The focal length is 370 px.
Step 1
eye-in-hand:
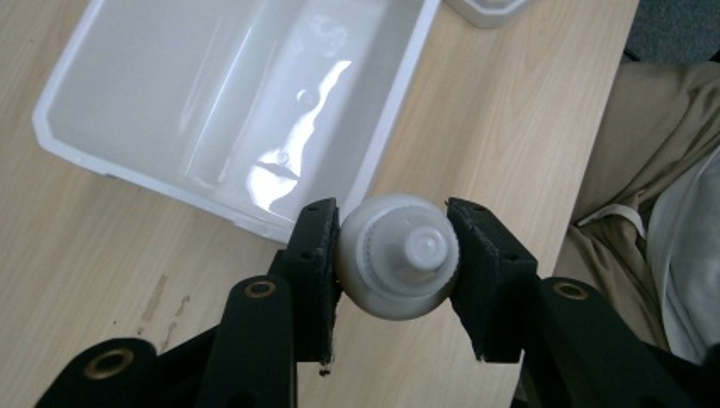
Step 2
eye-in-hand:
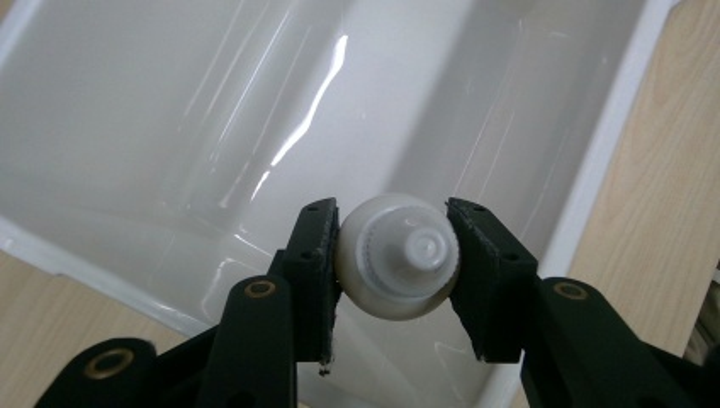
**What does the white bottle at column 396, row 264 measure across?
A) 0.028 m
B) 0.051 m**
A) 0.028 m

